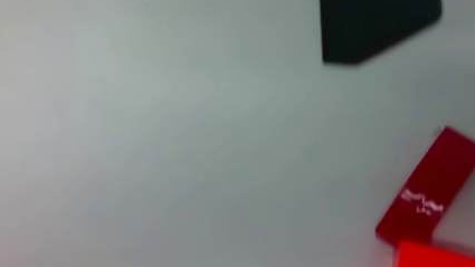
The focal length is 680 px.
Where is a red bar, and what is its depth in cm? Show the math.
Pixel: (431, 184)
Opposite edges: (395, 246), (465, 135)
Size in pixels = √((465 − 395)² + (246 − 135)²) = 131 px
True size ≈ 4.6 cm
Distance = focal length × true size ÷ size in pixels = 680 × 4.6 ÷ 131 = 23.9 cm
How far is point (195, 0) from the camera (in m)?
0.29
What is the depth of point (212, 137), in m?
0.25
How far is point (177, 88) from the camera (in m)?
0.26
